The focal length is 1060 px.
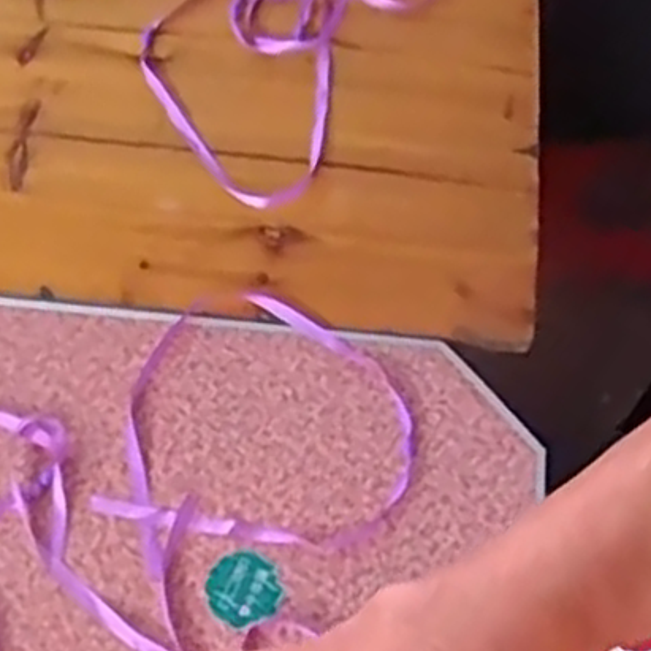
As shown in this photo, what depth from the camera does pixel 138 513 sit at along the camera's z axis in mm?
681

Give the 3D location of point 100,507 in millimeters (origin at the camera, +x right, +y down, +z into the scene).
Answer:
(-144, 116, 683)

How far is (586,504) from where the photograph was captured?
371mm

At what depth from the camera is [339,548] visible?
0.674 meters

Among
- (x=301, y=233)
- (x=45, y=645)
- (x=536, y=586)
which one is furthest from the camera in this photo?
(x=301, y=233)

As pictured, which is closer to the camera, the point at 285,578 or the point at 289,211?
the point at 285,578

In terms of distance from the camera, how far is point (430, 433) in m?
0.707

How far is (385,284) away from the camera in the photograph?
75.4cm

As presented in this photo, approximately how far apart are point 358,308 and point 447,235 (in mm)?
82

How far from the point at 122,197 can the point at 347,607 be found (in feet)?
1.103

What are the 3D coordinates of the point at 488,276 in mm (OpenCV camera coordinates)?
(113, -35, 749)

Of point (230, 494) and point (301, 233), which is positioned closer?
point (230, 494)

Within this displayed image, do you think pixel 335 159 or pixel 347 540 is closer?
pixel 347 540

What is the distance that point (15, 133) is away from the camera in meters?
0.795

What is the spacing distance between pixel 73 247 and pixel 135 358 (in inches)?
4.06

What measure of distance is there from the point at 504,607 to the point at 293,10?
0.632m

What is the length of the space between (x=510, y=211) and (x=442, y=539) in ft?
0.793

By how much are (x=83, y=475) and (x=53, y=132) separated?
273 millimetres

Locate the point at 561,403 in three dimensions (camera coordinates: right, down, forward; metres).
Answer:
(0.304, 0.099, 1.411)

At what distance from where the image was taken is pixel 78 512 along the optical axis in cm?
68.1

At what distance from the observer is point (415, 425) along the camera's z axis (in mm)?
708

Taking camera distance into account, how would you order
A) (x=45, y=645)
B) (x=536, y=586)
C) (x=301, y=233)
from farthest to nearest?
(x=301, y=233) > (x=45, y=645) > (x=536, y=586)

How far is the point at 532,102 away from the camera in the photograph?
2.714 ft
